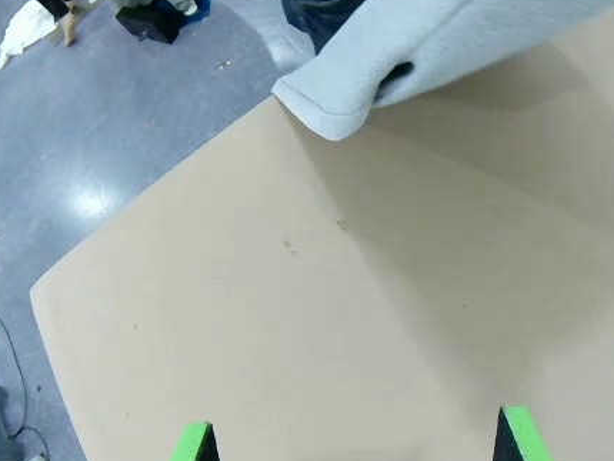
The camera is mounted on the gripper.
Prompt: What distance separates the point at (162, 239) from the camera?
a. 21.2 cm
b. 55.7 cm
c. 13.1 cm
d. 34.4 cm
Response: b

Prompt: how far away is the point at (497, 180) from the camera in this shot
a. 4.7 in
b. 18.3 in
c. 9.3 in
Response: b

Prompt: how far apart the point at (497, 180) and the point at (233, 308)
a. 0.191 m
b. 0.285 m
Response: b

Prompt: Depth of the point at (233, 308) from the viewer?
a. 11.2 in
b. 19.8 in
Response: b

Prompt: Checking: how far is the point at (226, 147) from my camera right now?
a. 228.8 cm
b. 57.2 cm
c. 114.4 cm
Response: b

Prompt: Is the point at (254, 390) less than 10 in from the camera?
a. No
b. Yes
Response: a

